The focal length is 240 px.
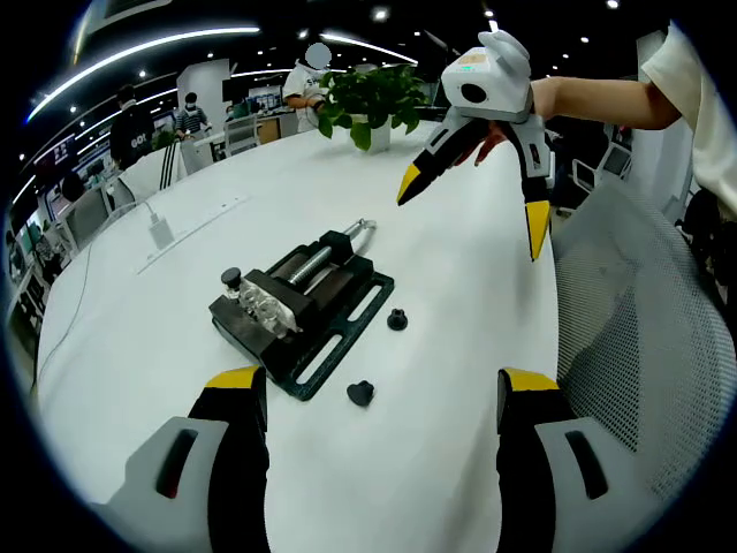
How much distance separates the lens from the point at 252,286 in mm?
180

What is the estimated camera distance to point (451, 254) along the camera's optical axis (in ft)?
0.973

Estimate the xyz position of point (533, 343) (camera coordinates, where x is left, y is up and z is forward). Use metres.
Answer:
(-0.149, -0.072, 0.189)

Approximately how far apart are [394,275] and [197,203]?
0.535 metres

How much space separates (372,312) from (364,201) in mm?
252

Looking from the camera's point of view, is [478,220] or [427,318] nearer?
[427,318]

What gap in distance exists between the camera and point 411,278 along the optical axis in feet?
0.862

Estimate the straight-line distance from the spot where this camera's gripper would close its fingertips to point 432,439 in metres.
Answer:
0.072

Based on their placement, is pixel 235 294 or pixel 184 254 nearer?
pixel 235 294

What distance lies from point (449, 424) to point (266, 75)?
21.227ft

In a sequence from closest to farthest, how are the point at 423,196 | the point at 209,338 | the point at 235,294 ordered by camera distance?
the point at 235,294 → the point at 209,338 → the point at 423,196

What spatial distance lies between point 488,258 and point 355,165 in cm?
44.3

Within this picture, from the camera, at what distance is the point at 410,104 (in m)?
0.600

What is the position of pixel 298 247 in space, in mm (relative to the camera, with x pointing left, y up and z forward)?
(99, 26, 295)

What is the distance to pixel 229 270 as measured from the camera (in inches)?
6.84

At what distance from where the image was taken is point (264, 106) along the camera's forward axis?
423.0 centimetres

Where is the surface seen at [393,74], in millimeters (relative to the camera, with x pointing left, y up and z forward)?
(-47, 575, 554)

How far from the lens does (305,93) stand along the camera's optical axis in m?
1.264

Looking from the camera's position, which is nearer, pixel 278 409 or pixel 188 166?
pixel 278 409

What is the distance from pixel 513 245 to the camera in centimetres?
31.3

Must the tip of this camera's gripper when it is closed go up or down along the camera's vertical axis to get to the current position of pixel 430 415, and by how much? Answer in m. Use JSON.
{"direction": "down", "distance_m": 0.048}

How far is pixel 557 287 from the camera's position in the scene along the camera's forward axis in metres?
0.274

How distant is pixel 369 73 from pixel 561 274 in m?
0.719

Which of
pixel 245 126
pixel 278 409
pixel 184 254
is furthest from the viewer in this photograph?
pixel 245 126

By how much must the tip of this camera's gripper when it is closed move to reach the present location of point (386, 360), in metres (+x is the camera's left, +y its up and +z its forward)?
(-0.004, -0.016, 0.072)

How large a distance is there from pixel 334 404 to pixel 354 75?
2.573ft

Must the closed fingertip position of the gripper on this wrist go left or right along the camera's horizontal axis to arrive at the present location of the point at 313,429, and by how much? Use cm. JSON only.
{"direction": "left", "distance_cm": 4.8}
